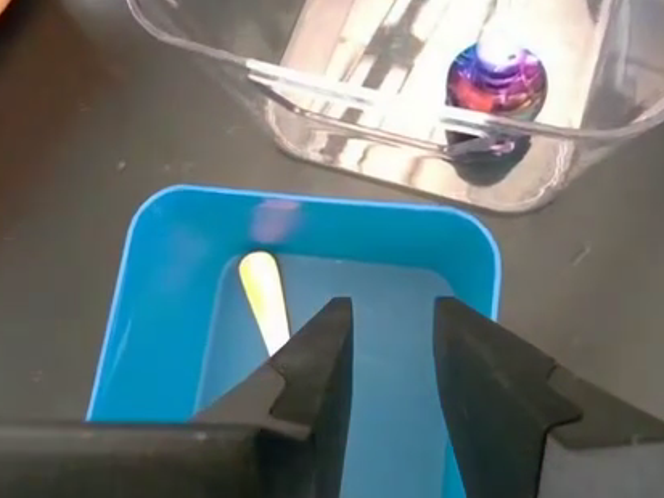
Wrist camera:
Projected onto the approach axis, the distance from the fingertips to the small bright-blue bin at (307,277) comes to 12 centimeters.
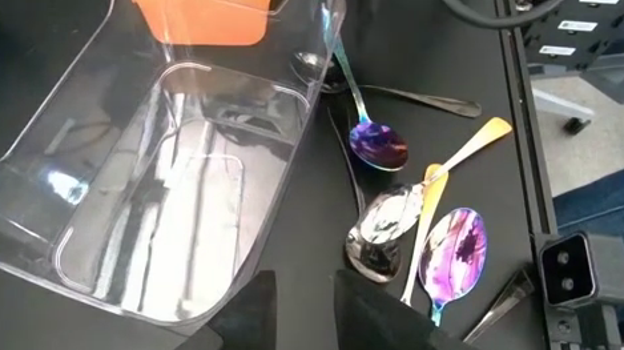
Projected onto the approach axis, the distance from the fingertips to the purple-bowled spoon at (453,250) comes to 18 centimeters.
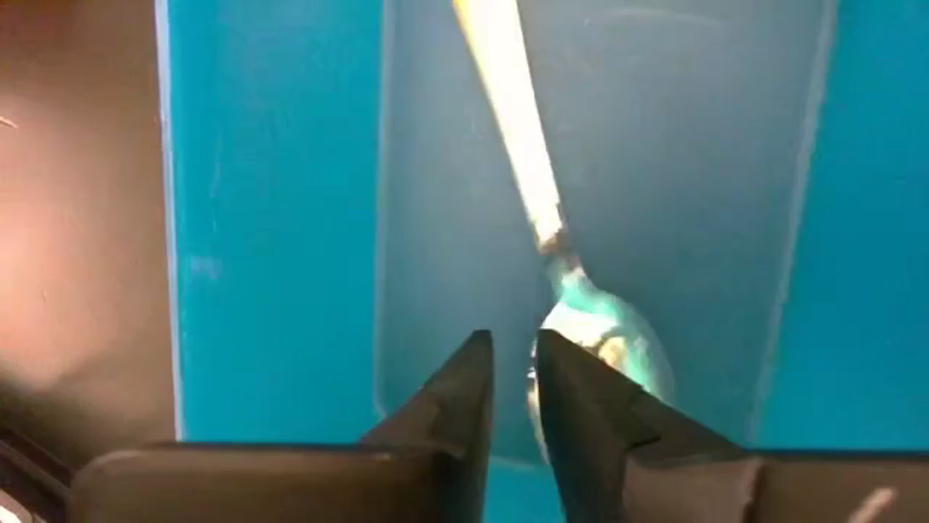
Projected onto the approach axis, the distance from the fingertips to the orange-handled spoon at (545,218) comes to 3 centimeters.
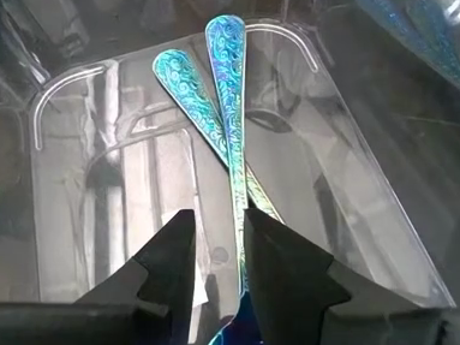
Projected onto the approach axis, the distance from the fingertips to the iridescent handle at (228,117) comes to 7 centimeters.
